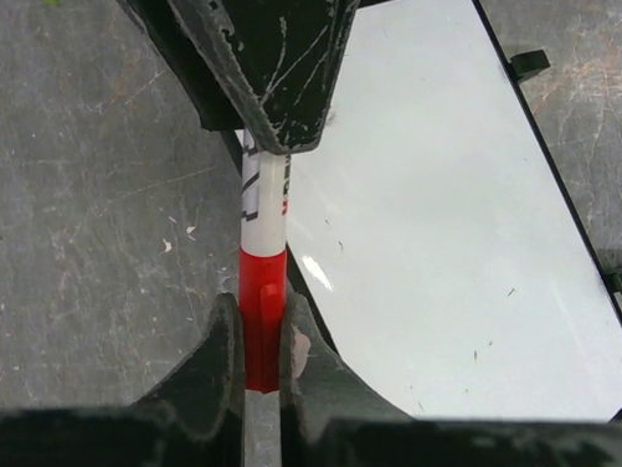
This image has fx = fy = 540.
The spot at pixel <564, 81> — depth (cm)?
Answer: 37.6 centimeters
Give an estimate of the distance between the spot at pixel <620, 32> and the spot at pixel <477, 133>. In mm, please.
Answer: 130 millimeters
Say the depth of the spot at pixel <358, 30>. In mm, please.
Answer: 302 millimeters
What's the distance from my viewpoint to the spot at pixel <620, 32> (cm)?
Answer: 36.7 centimeters
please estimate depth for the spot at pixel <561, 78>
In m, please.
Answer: 0.376 meters
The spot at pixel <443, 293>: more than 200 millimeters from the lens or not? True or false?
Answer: true
